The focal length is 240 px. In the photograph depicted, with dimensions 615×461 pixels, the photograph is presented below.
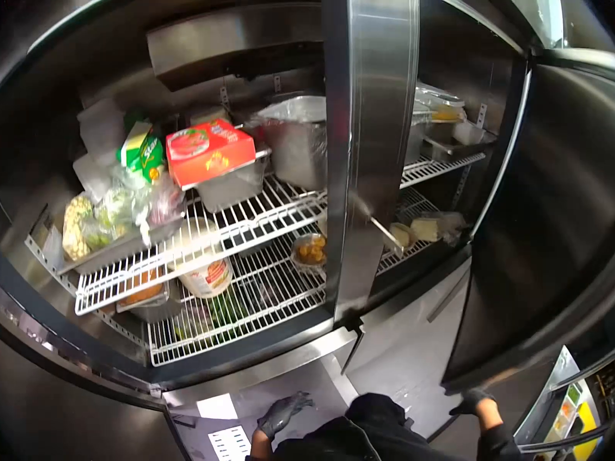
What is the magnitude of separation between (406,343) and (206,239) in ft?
4.435

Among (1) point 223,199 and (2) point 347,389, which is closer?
(1) point 223,199

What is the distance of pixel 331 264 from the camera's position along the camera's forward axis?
452 millimetres

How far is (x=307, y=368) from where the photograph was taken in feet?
3.449

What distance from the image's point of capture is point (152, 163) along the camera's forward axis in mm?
401

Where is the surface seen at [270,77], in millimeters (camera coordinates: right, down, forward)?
(-127, -532, 692)

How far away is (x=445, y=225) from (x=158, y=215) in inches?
32.04

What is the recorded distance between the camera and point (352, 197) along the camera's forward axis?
0.314 m

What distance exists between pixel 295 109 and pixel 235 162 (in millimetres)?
224

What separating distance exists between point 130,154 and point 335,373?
1.522 m

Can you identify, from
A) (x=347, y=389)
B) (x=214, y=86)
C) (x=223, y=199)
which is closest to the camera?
(x=223, y=199)

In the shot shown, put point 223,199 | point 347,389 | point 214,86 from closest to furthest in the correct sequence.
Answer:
point 223,199 → point 214,86 → point 347,389

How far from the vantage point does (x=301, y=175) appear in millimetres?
424

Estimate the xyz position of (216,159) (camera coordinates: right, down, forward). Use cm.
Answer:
(-12.8, -10.0, 30.6)

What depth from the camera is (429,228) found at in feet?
2.336

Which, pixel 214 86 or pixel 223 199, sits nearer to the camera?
pixel 223 199

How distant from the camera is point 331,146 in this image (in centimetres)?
28.7

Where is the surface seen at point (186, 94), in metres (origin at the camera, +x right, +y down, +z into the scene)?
(-0.397, -0.454, 0.613)

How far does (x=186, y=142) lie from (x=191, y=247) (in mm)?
185

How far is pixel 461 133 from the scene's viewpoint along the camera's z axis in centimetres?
55.2

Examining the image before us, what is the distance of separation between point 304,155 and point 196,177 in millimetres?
179

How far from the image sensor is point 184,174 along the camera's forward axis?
0.966 ft
